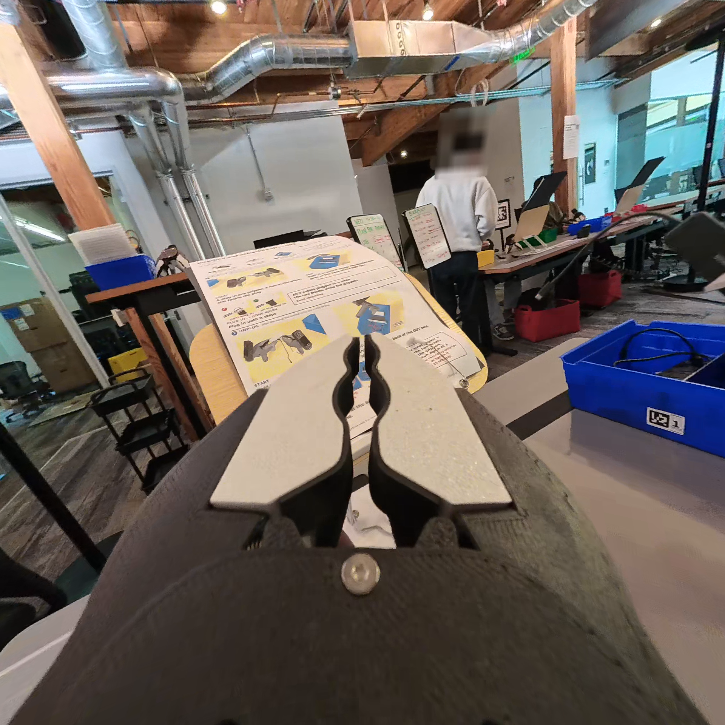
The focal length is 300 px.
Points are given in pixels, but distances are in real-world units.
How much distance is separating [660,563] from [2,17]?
3.039 meters

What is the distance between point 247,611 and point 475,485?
0.157 feet

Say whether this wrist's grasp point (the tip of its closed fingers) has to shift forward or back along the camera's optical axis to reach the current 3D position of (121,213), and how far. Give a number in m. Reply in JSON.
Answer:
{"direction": "forward", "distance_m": 3.265}

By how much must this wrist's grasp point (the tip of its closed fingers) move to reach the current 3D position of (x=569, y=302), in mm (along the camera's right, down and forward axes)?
(1742, -497, 2421)

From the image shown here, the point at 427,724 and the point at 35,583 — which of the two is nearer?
the point at 427,724

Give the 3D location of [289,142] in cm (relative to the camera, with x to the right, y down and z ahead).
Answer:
(-97.7, -295.7, 408.9)

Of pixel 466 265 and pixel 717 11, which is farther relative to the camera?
pixel 717 11

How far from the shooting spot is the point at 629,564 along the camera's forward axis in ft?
1.006

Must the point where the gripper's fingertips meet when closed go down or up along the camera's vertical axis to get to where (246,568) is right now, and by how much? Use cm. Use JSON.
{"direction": "down", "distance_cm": 4.4}

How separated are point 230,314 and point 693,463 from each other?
0.623 m

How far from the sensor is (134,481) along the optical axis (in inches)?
85.06

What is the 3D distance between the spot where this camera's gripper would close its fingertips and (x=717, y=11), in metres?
8.548

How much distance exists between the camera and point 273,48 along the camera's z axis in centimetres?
245.6

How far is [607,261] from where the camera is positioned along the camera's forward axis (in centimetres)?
305.5

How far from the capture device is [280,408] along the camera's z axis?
87 millimetres

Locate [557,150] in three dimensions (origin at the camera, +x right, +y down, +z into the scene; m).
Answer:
(2.372, -2.574, 3.700)

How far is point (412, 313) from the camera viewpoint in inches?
17.38

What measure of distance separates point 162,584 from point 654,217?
400.8 centimetres

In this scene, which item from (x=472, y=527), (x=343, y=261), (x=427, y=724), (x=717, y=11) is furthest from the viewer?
(x=717, y=11)

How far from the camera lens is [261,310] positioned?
0.398 m

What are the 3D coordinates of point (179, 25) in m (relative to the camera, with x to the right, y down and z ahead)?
(-1.724, -3.170, 2.861)

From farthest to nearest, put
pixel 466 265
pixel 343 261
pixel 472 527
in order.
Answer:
pixel 466 265 > pixel 343 261 > pixel 472 527

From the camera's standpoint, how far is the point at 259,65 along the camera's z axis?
2.524 m

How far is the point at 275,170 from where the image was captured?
4083 millimetres

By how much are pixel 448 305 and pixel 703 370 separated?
2076 millimetres

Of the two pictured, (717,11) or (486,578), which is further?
(717,11)

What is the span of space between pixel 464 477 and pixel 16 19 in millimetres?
2860
